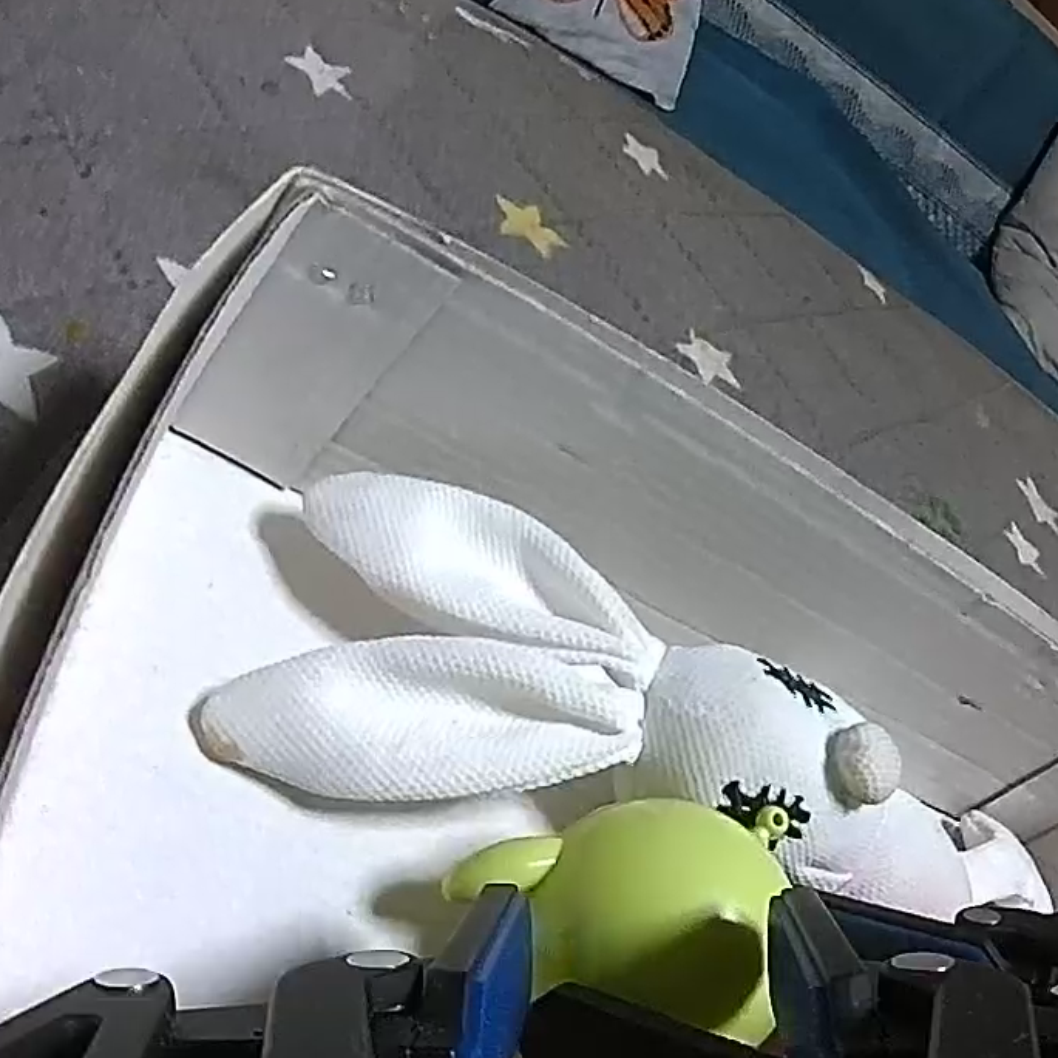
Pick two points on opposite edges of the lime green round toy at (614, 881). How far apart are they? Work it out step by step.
Real size ≈ 2.9 cm
Edge pixels: (602, 992), (624, 803)
Size in pixels = √((624 − 602)² + (992 − 803)²) = 190 px
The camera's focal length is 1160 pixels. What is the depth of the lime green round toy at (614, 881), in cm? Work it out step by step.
Distance = focal length × real size ÷ size in pixels = 1160 × 2.9 ÷ 190 = 17.7 cm
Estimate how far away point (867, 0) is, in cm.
157.8
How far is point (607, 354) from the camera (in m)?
0.208
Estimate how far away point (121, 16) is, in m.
0.272
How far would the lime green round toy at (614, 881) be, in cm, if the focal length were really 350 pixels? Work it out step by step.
Distance = focal length × real size ÷ size in pixels = 350 × 2.9 ÷ 190 = 5.3 cm
